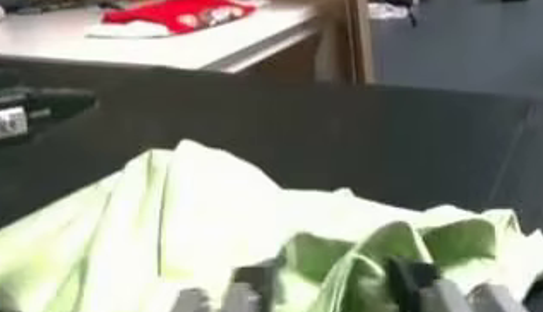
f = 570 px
| farthest of the shirt @ (185, 228) and the spot at pixel (475, 107) | the spot at pixel (475, 107) |
| viewer distance to the spot at pixel (518, 199) | 15.0 inches |
| the spot at pixel (542, 36) depth from viewpoint | 141.8 inches |
